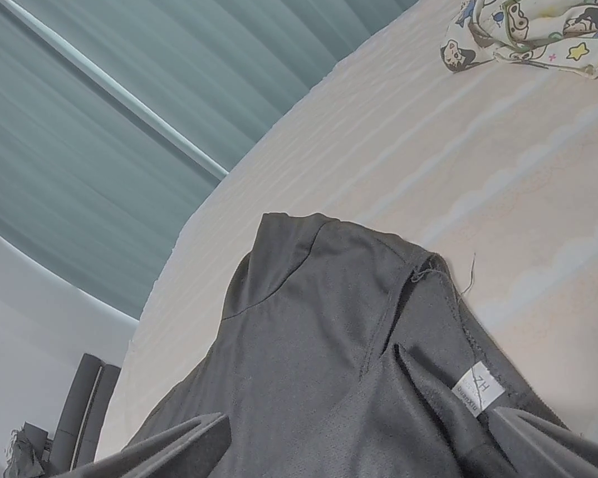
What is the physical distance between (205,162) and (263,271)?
143.7cm

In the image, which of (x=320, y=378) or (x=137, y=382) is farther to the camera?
(x=137, y=382)

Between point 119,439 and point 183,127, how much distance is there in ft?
4.697

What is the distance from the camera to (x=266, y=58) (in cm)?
131.8

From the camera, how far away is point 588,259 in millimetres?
97

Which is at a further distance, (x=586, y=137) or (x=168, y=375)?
(x=168, y=375)

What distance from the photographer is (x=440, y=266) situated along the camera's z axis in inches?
6.26

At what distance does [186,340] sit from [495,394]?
1.507 ft

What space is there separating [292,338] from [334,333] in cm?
4.7

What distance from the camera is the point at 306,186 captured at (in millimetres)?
441

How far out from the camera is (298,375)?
202 mm

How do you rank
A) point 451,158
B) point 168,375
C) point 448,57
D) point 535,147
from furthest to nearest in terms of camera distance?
point 168,375, point 448,57, point 451,158, point 535,147

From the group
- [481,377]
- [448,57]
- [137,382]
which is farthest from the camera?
[137,382]

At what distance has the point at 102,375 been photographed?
1803 millimetres

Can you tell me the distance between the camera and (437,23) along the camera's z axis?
19.93 inches

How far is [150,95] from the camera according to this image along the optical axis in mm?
1393

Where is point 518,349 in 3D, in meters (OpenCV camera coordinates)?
(0.101, 0.050, 0.104)

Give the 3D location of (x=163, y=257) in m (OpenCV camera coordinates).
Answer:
(-0.944, 0.112, 1.962)

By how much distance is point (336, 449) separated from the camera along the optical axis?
13.3 cm

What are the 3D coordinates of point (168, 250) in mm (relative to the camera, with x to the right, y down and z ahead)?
(-890, 66, 1933)

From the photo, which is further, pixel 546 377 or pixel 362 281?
pixel 362 281

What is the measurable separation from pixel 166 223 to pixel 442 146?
1.852m

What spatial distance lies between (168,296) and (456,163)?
31.43 inches
